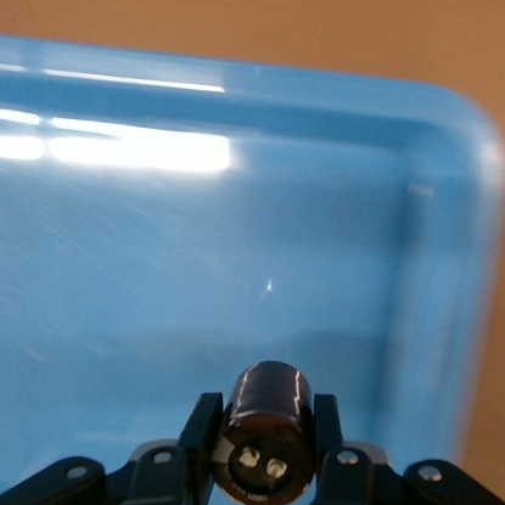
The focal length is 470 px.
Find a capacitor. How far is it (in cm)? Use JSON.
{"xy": [263, 453], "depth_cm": 12.9}
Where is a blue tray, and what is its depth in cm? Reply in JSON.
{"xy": [136, 225], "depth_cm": 21.8}
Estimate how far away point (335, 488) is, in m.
0.10
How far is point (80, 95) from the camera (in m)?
0.19
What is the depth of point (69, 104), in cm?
20.0
